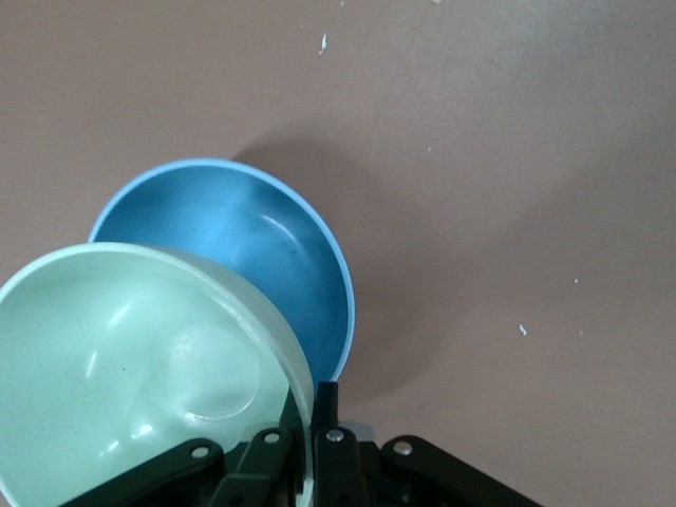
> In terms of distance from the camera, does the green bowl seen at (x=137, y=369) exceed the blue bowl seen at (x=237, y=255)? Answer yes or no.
No.
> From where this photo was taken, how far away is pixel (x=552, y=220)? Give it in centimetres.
~20.9 cm.
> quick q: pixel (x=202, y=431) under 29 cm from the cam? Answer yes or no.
Yes.
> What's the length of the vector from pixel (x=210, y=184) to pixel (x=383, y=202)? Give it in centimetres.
~9.1 cm.
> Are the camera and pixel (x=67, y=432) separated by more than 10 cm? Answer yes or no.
Yes.
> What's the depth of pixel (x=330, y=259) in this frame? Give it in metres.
~0.222 m.
